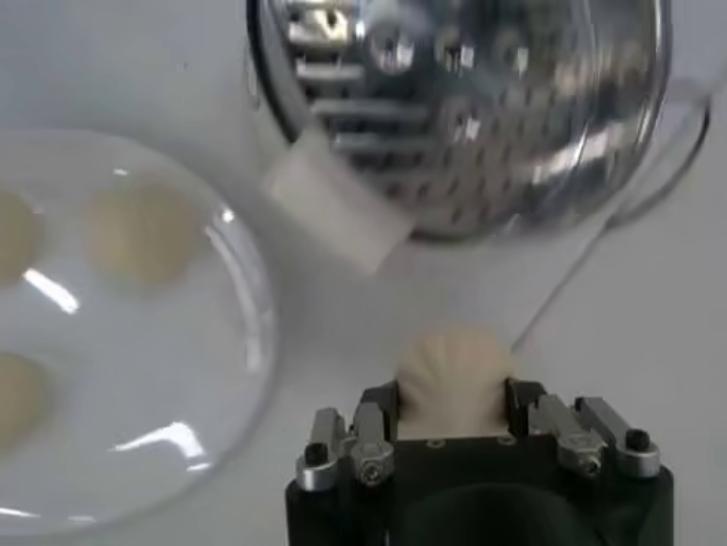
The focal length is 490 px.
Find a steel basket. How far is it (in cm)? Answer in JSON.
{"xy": [469, 103], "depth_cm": 37.8}
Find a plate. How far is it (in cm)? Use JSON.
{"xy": [241, 321], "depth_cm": 45.2}
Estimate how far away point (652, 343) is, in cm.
69.6
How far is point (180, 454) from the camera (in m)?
0.446
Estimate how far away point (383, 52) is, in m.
0.347
